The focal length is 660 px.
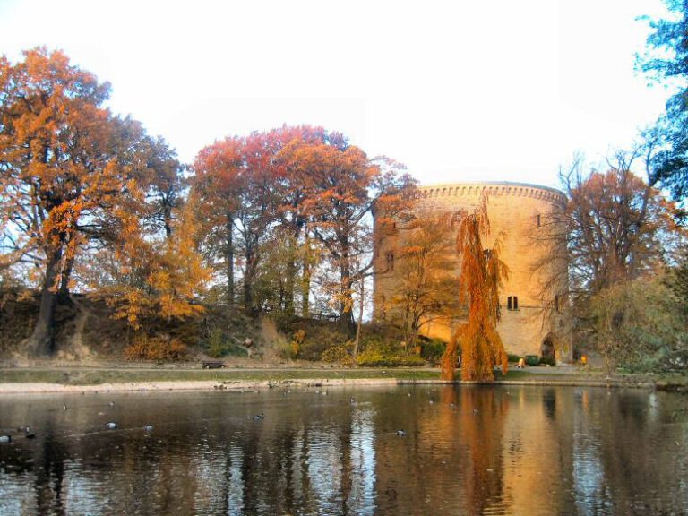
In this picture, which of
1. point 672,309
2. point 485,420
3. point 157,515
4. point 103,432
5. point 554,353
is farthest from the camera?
point 554,353

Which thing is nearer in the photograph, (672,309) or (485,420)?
(672,309)

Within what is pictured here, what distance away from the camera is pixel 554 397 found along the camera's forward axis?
971 inches

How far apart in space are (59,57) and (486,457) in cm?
2567

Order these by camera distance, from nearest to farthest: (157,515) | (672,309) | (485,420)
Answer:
1. (157,515)
2. (672,309)
3. (485,420)

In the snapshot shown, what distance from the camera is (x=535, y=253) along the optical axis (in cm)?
4606

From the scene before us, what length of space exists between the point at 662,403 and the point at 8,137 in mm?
27125

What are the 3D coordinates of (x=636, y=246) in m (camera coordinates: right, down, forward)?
(14.94, -0.57, 33.75)

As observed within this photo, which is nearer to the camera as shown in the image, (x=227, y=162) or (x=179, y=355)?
(x=179, y=355)

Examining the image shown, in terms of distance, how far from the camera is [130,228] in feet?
95.1

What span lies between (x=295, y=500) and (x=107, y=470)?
148 inches

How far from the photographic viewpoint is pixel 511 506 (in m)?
9.08

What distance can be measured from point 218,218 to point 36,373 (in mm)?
15905

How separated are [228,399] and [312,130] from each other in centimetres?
2336

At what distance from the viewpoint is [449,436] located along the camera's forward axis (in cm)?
1487

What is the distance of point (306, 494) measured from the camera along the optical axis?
9.64 metres

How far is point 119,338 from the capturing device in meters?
32.3

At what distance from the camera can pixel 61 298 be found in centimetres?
3288

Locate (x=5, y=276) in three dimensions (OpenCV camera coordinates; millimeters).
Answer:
(-14935, 811, 29188)

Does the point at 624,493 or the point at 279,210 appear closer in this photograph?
the point at 624,493

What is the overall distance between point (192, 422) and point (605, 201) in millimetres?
27070

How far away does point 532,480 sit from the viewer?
10.7m

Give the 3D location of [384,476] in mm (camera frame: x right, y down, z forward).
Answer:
(671, 3589, 10875)
